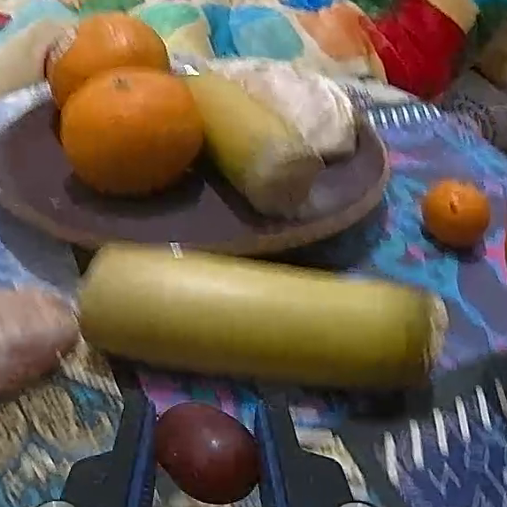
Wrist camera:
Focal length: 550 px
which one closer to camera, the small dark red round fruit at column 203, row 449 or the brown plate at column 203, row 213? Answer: small dark red round fruit
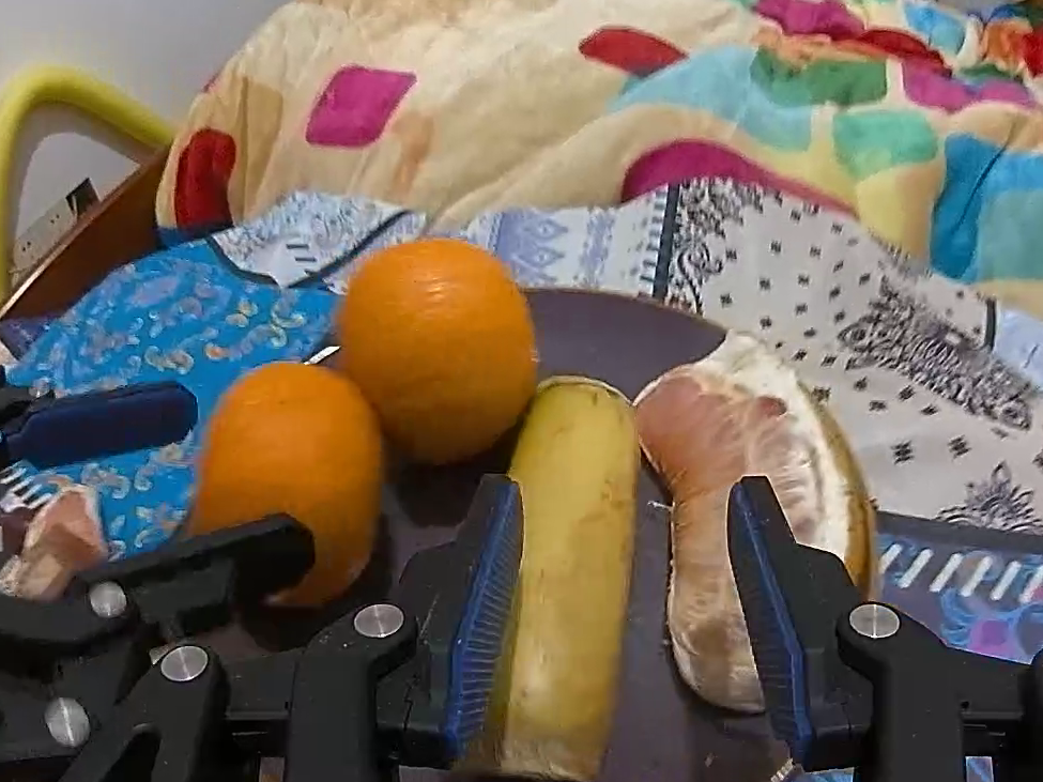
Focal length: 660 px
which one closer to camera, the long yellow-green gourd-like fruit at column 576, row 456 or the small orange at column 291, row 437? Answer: small orange
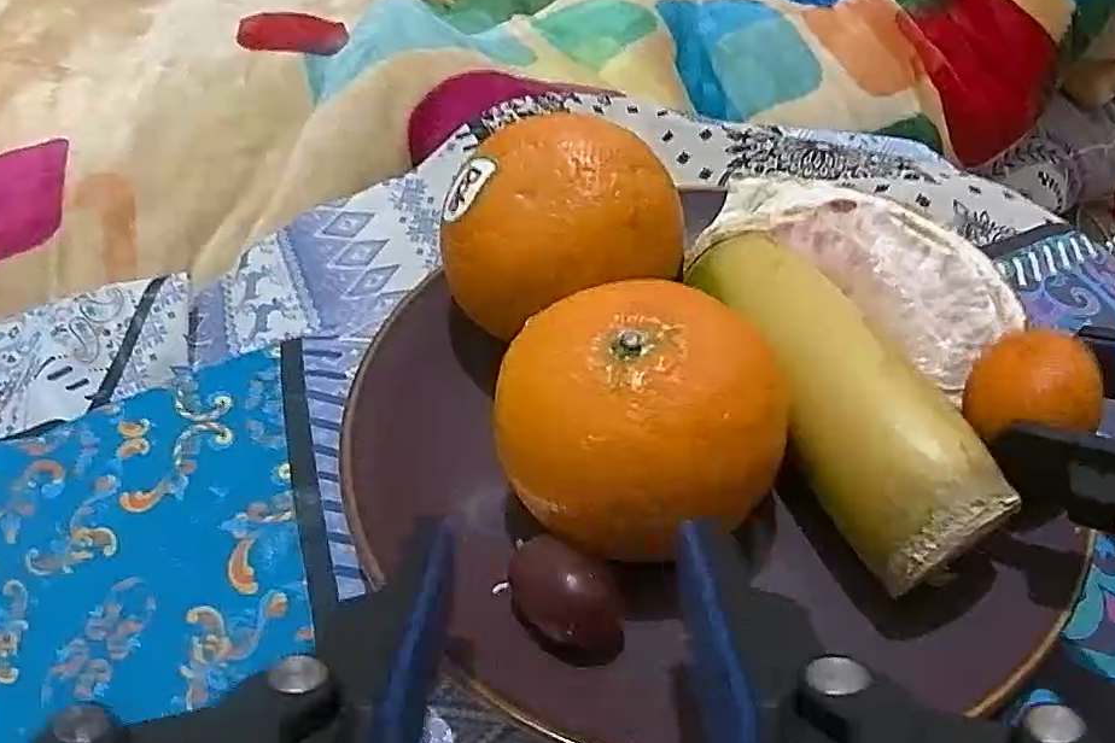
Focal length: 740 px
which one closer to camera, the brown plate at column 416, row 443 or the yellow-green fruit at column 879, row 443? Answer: yellow-green fruit
